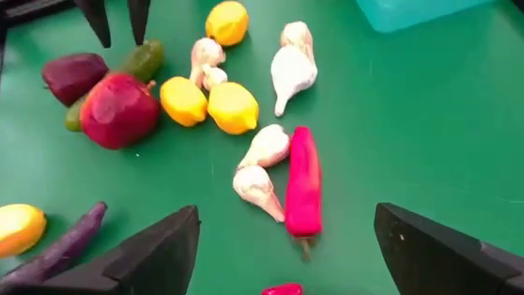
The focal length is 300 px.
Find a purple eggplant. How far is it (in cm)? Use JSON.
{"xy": [71, 73], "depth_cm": 39.5}
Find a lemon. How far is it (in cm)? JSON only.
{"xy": [226, 26], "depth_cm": 41.4}
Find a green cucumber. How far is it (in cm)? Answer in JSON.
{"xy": [143, 64], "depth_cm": 41.0}
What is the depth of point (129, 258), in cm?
6.8
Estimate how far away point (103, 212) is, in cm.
33.9
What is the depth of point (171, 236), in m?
0.083
